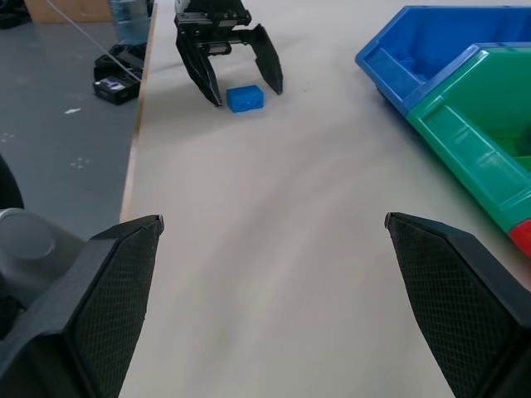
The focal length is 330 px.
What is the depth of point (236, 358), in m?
0.15
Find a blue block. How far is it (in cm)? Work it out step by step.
Position in the image: (242, 99)
Edges: (226, 101), (263, 96)
Apparent span = sqrt((263 - 226)**2 + (101 - 96)**2) = 37 px
Actual span ~ 3.4 cm
Distance = focal length * actual span / apparent span = 330 * 3.4 / 37 = 30.3 cm
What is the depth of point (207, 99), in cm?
33.3
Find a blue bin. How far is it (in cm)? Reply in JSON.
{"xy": [426, 41], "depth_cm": 33.1}
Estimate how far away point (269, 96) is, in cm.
34.0
